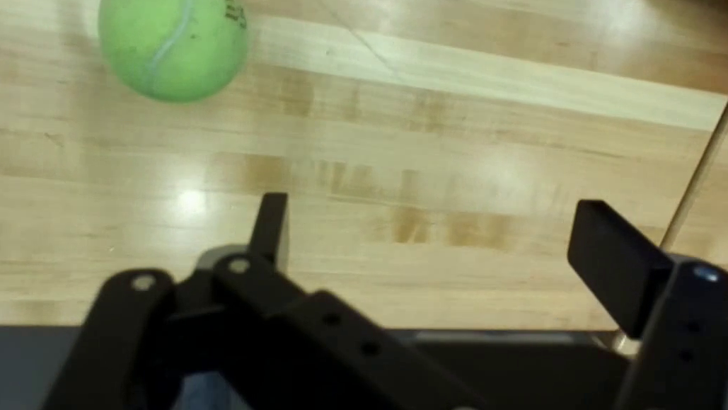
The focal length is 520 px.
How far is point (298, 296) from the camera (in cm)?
9.8
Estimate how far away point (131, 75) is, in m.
0.218
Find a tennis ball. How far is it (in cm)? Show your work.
Location: (172, 20)
Opposite edges: (98, 29), (246, 29)
Span in the image = 246 - 98 = 148 px
Real span: about 6.0 cm
Distance from the camera = focal length * real span / span in the image = 520 * 6.0 / 148 = 21.1 cm
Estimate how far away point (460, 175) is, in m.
0.339
